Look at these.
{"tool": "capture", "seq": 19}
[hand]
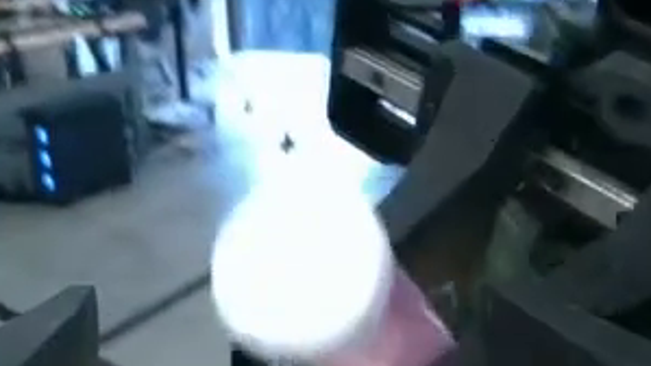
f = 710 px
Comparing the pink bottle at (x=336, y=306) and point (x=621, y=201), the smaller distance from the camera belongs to the pink bottle at (x=336, y=306).
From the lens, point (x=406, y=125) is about 23 cm away.
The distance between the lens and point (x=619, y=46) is 18 cm.
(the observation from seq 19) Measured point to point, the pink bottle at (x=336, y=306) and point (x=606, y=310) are 6 cm apart.
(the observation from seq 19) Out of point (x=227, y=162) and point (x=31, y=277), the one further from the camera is point (x=227, y=162).
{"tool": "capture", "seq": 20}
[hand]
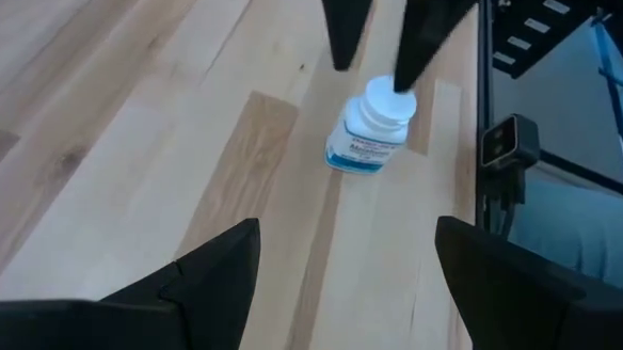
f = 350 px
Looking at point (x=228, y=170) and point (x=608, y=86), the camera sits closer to point (x=228, y=170).
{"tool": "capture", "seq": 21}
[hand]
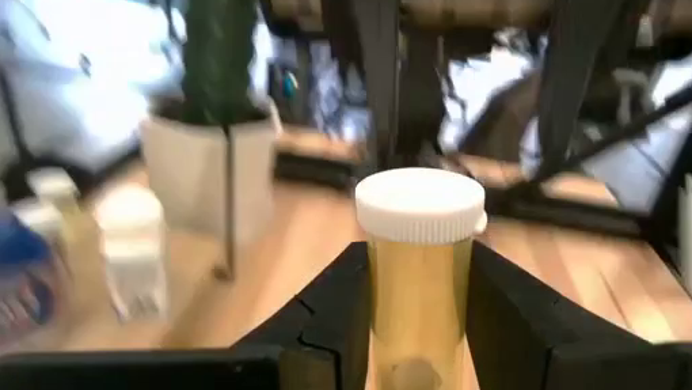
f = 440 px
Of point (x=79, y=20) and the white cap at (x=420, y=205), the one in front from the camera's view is the white cap at (x=420, y=205).
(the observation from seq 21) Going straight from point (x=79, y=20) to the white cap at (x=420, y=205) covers 528 cm.
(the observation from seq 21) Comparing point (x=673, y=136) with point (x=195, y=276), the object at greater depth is point (x=673, y=136).
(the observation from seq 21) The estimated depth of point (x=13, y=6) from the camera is 422 cm.
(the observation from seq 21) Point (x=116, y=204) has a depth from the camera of 31 cm.
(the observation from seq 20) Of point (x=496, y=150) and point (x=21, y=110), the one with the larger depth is point (x=496, y=150).
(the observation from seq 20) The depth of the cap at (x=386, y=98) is 24 cm.
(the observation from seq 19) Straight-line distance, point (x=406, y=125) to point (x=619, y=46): 7 cm.
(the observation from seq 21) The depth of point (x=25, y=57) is 355 cm.
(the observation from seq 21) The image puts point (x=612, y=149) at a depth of 53 cm.
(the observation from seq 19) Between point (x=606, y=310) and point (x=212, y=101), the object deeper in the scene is point (x=212, y=101).
